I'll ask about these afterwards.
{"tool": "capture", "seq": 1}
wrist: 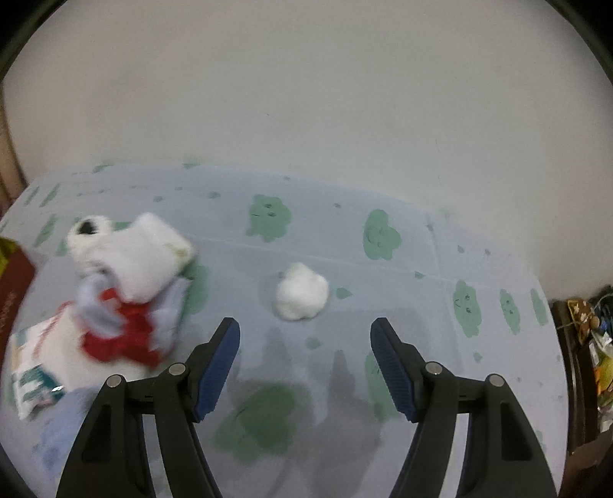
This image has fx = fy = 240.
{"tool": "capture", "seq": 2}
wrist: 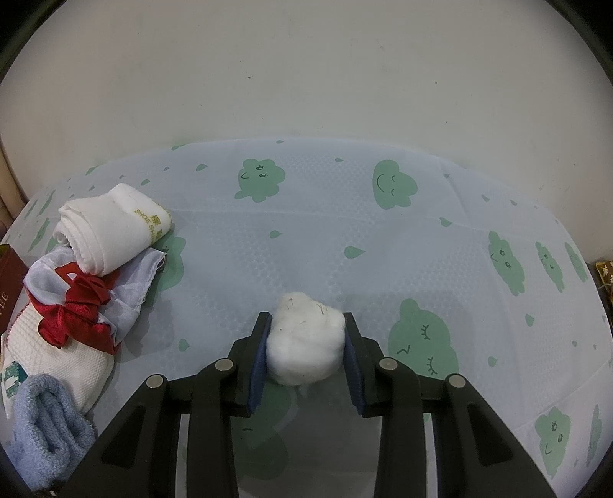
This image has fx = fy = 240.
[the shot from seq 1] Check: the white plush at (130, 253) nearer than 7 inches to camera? Yep.
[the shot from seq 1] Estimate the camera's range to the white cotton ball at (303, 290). 6.9 inches.
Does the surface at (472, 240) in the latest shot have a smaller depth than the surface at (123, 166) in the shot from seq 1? Yep.
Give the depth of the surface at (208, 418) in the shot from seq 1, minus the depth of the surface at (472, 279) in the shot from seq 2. -0.9 inches.
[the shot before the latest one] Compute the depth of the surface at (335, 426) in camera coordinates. 5.2 inches.
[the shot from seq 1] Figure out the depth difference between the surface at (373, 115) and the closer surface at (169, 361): 3.1 inches.
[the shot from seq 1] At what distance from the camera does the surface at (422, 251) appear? 9.6 inches.
